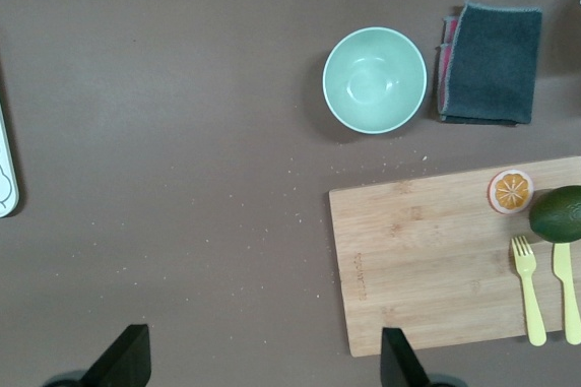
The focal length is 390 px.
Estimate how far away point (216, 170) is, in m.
0.528
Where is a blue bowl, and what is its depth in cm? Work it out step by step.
Location: (375, 79)
Edges: (374, 27), (374, 133)
Span in pixels = 133 - 27 = 106 px
True span: about 12.0 cm
Distance = focal length * true span / span in pixels = 390 * 12.0 / 106 = 44.2 cm
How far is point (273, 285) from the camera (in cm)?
55.1
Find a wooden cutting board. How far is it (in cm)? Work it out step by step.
Location: (425, 248)
Edges: (455, 174), (476, 340)
Span in pixels = sqrt((476 - 455)^2 + (340 - 174)^2) = 167 px
True span: about 23.5 cm
Distance = focal length * true span / span in pixels = 390 * 23.5 / 167 = 54.9 cm
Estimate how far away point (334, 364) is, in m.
0.566
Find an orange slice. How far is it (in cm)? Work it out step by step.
Location: (512, 186)
Edges: (489, 191), (532, 191)
Span in pixels = 532 - 489 = 43 px
True span: about 5.6 cm
Distance = focal length * true span / span in pixels = 390 * 5.6 / 43 = 50.8 cm
